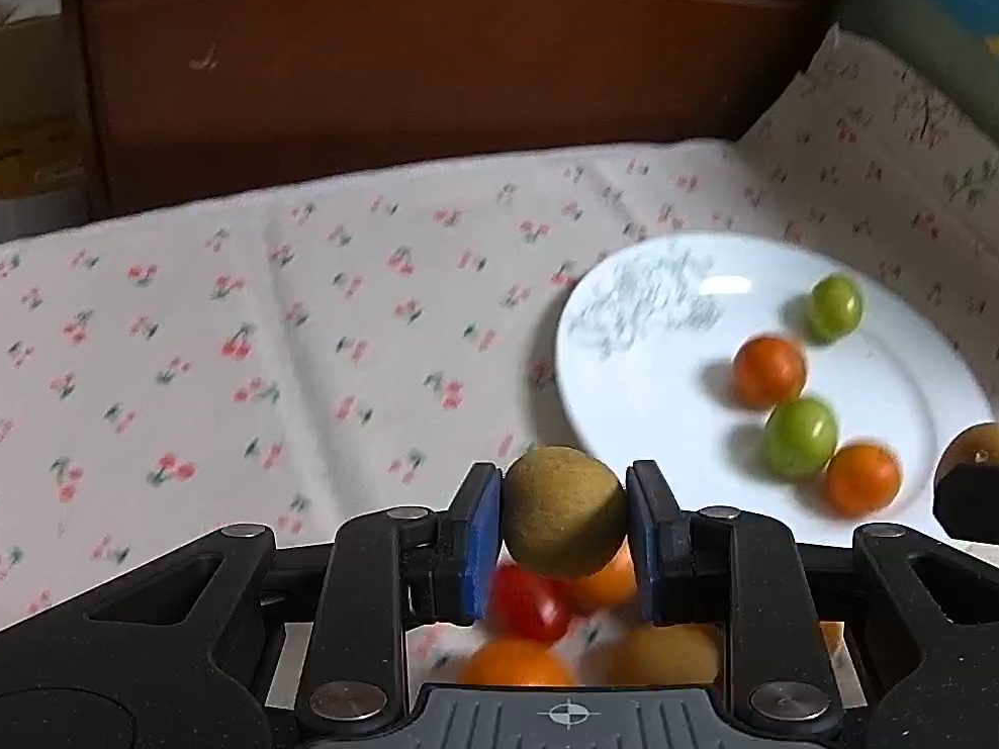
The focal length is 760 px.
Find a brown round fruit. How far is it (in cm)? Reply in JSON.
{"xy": [560, 496], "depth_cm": 13.7}
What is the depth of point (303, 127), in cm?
38.3
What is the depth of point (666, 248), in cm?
37.1
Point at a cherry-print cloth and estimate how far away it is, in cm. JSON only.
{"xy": [38, 414], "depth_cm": 23.9}
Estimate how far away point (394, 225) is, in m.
0.365
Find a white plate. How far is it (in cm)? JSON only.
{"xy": [656, 323], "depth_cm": 33.9}
